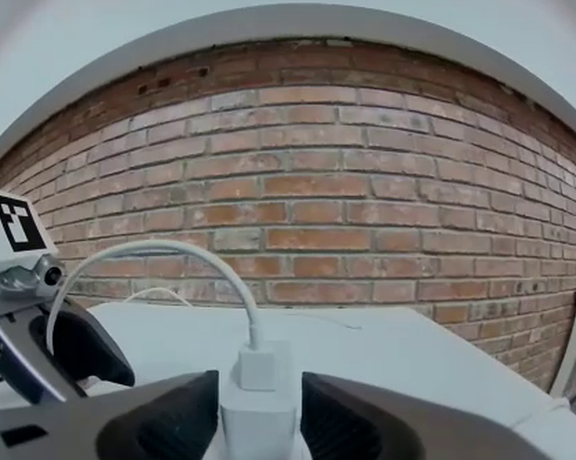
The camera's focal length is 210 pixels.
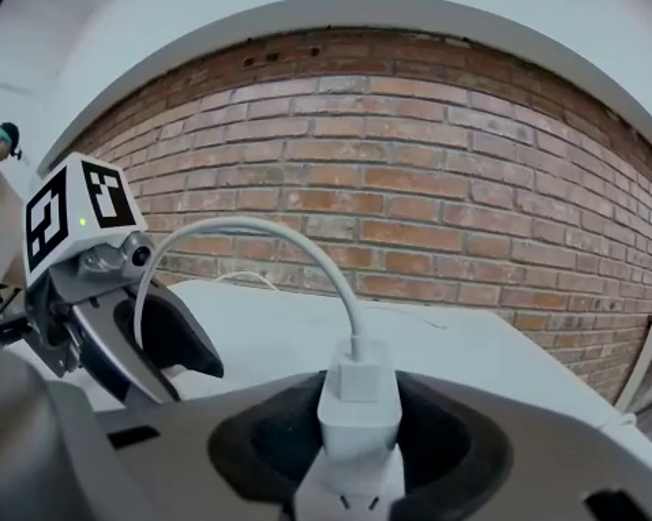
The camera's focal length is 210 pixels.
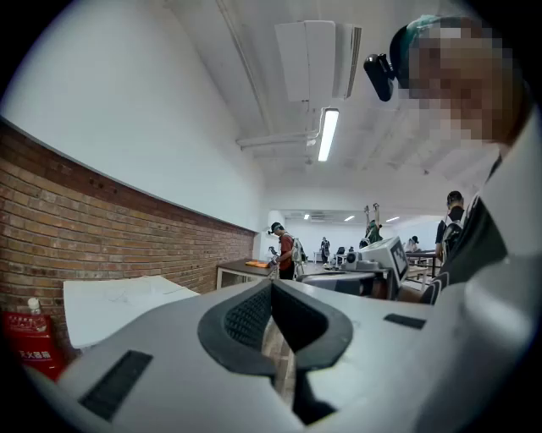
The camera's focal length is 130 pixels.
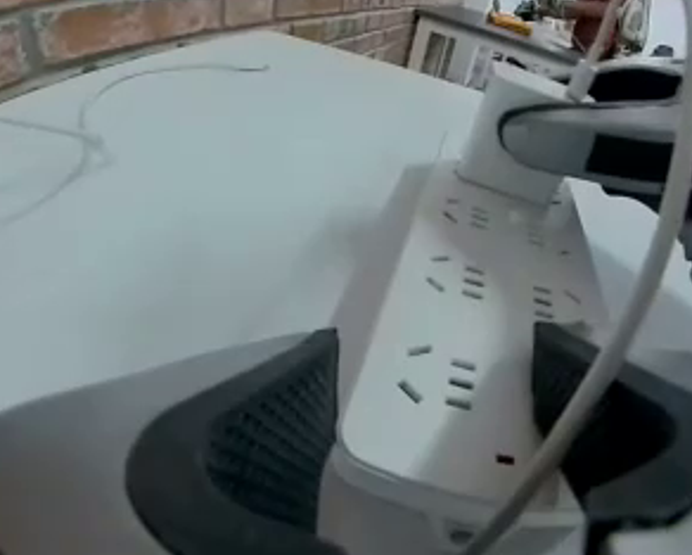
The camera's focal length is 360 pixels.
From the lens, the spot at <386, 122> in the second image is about four hundred six millimetres away.
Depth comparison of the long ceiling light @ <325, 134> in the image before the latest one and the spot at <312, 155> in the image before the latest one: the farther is the spot at <312, 155> in the image before the latest one.
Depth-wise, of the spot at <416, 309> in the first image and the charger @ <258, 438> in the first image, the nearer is the charger @ <258, 438> in the first image.
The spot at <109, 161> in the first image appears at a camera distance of four hundred eighty-four millimetres.
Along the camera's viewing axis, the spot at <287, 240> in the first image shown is four hundred sixty-three millimetres out.
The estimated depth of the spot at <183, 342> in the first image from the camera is two hundred sixty-six millimetres.
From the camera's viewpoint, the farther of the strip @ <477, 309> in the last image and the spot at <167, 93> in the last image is the spot at <167, 93> in the last image.
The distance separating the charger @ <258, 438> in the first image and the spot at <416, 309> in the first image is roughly five hundred twenty-three millimetres.
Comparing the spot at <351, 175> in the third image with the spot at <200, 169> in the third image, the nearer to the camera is the spot at <200, 169> in the third image.
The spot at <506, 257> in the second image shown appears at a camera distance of three hundred seventy-two millimetres.
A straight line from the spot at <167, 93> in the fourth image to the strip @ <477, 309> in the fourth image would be three hundred five millimetres long.
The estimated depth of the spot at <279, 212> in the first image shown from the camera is four hundred sixty-eight millimetres.
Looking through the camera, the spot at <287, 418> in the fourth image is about eighty-two millimetres away.
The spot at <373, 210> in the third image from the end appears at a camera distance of four hundred thirty-seven millimetres.
